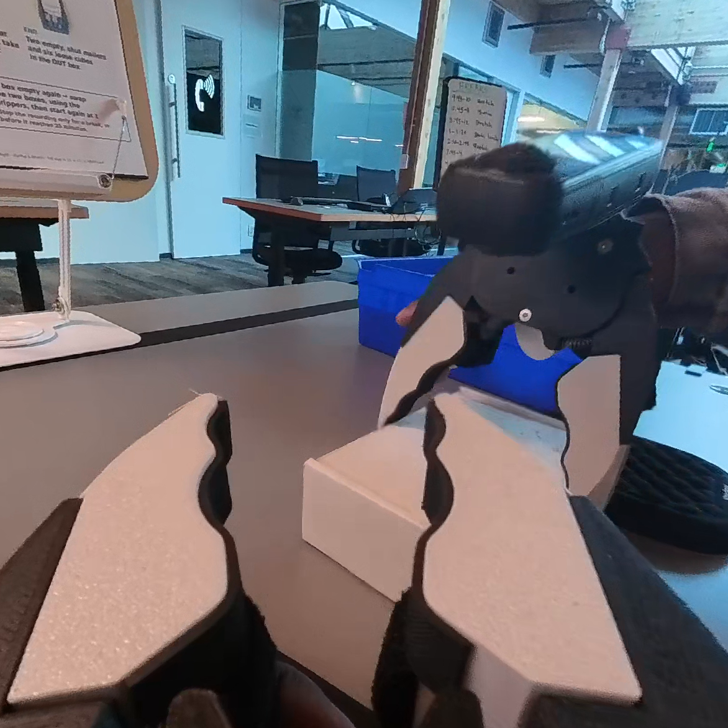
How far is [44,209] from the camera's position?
156.0cm

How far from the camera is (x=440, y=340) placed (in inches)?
11.13

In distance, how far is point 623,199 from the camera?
21.7 centimetres

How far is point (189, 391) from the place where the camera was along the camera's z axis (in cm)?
44.3

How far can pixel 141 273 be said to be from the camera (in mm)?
4522

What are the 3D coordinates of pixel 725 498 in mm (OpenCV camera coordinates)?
(235, 91, 336)

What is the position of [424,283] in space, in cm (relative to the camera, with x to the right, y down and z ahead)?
(6.0, -7.9, 55.2)

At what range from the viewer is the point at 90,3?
20.45 inches

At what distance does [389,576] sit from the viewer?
228 mm

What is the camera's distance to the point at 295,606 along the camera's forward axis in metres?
0.220

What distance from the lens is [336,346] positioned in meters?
0.626

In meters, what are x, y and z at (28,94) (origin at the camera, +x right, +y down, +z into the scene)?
(-0.308, -0.240, 0.474)

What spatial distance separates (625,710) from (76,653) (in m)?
0.068
